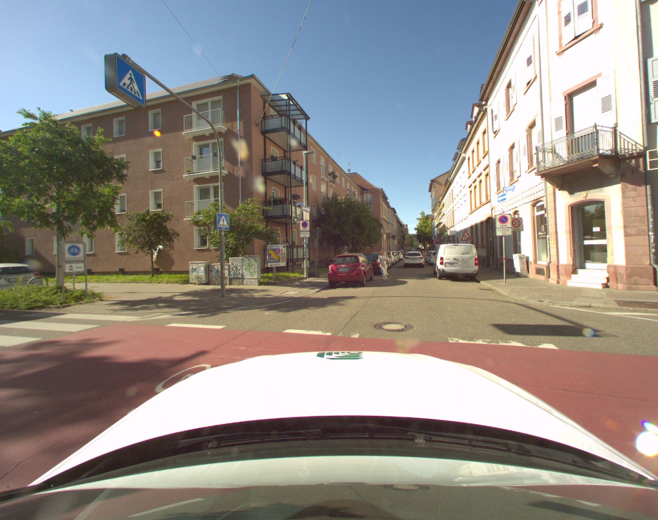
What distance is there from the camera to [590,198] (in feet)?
31.5

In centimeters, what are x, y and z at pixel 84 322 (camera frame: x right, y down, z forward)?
(-618, 154, 739)

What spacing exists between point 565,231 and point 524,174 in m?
4.44

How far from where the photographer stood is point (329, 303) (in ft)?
27.9

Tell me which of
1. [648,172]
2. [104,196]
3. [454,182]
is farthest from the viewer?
[454,182]

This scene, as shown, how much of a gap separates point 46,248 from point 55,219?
1809 cm

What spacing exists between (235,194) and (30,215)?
902 cm

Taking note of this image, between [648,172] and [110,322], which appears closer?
[110,322]

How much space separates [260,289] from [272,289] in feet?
1.61

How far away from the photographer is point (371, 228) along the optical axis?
85.8 ft

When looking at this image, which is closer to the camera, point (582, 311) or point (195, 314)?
point (582, 311)

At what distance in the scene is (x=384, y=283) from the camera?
44.2 feet

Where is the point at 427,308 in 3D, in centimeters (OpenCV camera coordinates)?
(254, 123, 725)

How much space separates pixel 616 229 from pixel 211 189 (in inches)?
787

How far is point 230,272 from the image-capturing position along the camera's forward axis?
1370 cm

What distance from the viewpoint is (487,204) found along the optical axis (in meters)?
21.1

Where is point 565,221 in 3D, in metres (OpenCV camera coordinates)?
(8.98, -1.43, 10.42)

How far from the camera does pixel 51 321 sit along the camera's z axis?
7751 mm

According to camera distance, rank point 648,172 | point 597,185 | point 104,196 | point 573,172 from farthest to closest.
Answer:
point 104,196
point 573,172
point 597,185
point 648,172

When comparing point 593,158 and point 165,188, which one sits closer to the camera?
point 593,158

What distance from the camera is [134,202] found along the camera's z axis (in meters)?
20.3

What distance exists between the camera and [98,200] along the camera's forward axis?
35.9 feet

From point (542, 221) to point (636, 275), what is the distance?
4.92m
